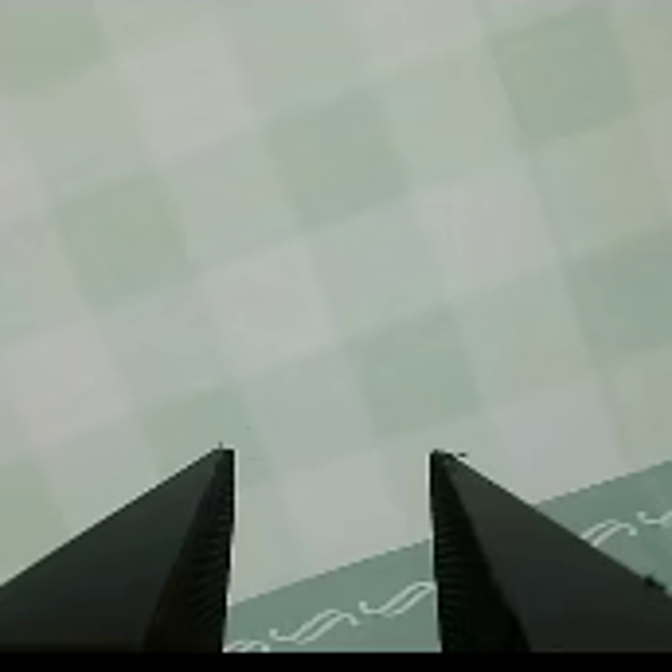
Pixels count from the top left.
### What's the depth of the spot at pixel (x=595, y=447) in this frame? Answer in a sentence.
In this image, the depth of the spot at pixel (x=595, y=447) is roughly 322 mm.

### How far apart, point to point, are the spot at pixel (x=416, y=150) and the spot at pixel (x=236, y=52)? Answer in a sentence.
A string stretched from the spot at pixel (x=416, y=150) to the spot at pixel (x=236, y=52) would measure 66 mm.

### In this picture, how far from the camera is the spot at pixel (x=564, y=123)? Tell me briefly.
The spot at pixel (x=564, y=123) sits 302 mm from the camera.

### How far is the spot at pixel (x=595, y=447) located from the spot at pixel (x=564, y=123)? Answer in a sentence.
The estimated distance from the spot at pixel (x=564, y=123) to the spot at pixel (x=595, y=447) is 110 mm.

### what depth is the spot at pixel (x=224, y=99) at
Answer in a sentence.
In camera coordinates, the spot at pixel (x=224, y=99) has a depth of 308 mm.

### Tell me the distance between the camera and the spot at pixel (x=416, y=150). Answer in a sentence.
The z-distance from the camera to the spot at pixel (x=416, y=150) is 307 mm.

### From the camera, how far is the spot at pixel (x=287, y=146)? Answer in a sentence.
In camera coordinates, the spot at pixel (x=287, y=146) has a depth of 309 mm.

